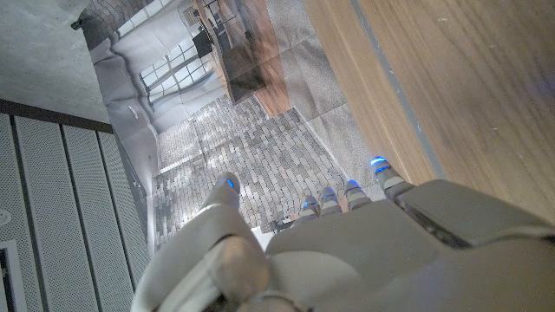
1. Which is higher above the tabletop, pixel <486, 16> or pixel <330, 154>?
pixel <330, 154>
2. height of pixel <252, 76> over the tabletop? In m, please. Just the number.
0.221
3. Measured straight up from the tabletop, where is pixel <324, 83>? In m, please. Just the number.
0.032
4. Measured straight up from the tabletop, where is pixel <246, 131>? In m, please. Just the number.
0.305
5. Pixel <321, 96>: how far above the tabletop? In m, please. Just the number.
0.052
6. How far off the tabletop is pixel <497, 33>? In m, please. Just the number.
0.000
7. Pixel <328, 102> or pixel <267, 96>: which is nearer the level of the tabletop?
pixel <328, 102>
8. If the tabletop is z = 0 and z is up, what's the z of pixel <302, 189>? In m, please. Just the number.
0.204
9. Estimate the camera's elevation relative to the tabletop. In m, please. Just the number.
0.115
